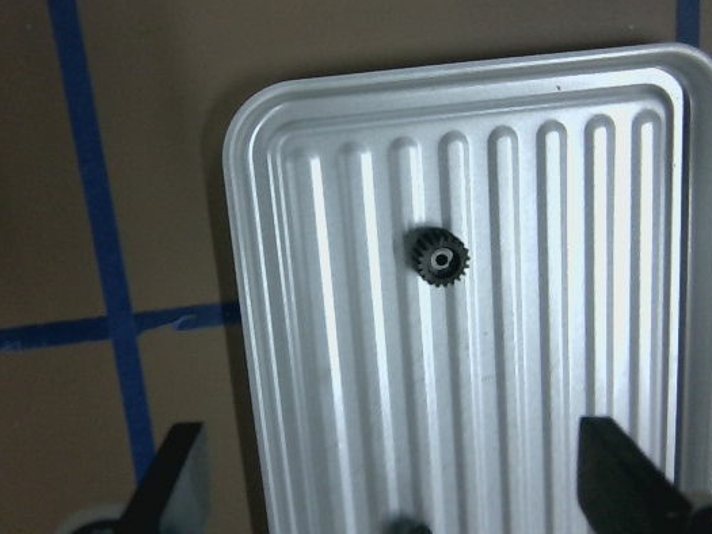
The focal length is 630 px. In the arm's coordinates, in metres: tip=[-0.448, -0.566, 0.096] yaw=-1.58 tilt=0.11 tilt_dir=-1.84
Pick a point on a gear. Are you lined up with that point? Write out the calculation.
Gear: at (437, 258)
Spot straight below the gripper: (346, 316)
Gap right in the picture ≈ 0.037 m
Gap up in the picture ≈ 0.024 m
Picture right, in the arm's axes = (cos(yaw), sin(yaw)) = (cos(-1.58), sin(-1.58)) = (-0.009, -1.000)
Picture up, in the arm's axes = (-sin(yaw), cos(yaw)) = (1.000, -0.009)
Move = gap right × picture right + gap up × picture up = 0.037 × (-0.009, -1.000) + 0.024 × (1.000, -0.009) = (0.024, -0.037) m
Goal = tip + move = (-0.448, -0.566) + (0.024, -0.037) = (-0.424, -0.603) m
Distance to move = √(0.024² + (-0.037)²) = 0.044 m
Lined up (within 0.02 m)? 0.044 ≥ 0.02, so no
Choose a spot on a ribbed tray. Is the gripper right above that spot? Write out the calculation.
Ribbed tray: at (251, 155)
Spot straight below the gripper: (346, 316)
Gap right in the picture ≈ -0.035 m
Gap up in the picture ≈ 0.068 m
Picture right, in the arm's axes = (cos(yaw), sin(yaw)) = (cos(-1.58), sin(-1.58)) = (-0.009, -1.000)
Picture up, in the arm's axes = (-sin(yaw), cos(yaw)) = (1.000, -0.009)
Move = gap right × picture right + gap up × picture up = -0.035 × (-0.009, -1.000) + 0.068 × (1.000, -0.009) = (0.068, 0.034) m
Goal = tip + move = (-0.448, -0.566) + (0.068, 0.034) = (-0.380, -0.532) m
Distance to move = √(0.068² + 0.034²) = 0.076 m
Lined up (within 0.02 m)? 0.076 ≥ 0.02, so no
